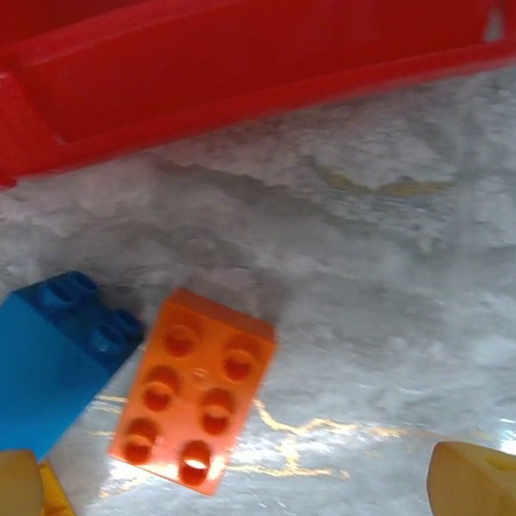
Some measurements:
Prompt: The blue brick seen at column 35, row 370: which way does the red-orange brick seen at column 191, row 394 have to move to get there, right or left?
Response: Left

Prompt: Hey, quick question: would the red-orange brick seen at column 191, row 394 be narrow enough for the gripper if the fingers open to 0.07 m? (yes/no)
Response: Yes

